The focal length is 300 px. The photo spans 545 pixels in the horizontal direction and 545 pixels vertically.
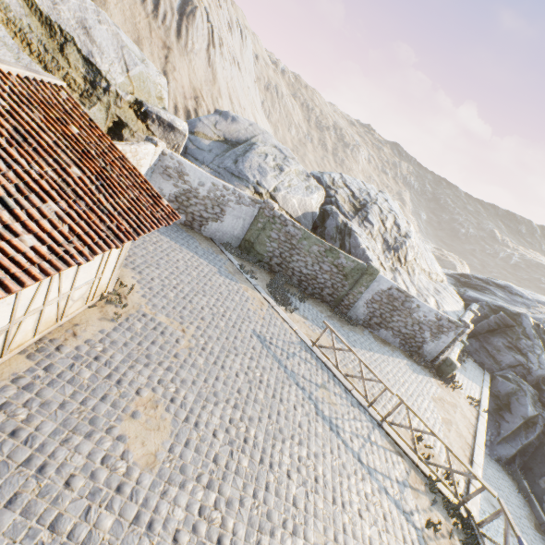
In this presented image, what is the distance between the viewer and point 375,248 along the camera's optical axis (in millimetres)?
20278

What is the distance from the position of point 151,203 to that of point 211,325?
14.9ft

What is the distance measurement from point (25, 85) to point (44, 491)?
7626 millimetres

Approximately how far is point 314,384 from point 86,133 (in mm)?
9782

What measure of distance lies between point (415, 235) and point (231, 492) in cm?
2895

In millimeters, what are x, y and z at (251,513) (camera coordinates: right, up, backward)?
(-406, -4769, -6019)

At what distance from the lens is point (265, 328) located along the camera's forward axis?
11.5m

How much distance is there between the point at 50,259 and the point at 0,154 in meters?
2.00

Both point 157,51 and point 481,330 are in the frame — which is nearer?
point 481,330

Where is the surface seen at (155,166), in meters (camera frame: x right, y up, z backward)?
(-5.44, 4.96, -13.71)

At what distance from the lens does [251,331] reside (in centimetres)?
1090

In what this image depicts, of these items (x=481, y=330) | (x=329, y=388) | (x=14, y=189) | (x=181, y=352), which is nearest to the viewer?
(x=14, y=189)

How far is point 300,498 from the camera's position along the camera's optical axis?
678 centimetres

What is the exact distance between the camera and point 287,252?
15647 mm

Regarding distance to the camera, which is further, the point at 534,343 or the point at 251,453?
the point at 534,343

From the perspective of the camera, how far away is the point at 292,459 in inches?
294

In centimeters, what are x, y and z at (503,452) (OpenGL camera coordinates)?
(1450, -1121, -1869)

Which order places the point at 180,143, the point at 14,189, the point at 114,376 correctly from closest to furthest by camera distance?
the point at 14,189 → the point at 114,376 → the point at 180,143

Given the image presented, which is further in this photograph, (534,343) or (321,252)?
(534,343)

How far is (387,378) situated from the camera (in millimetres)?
13256

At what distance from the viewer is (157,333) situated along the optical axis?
8.49 metres

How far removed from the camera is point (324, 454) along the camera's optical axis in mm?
8095

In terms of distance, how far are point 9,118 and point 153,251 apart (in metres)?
6.91
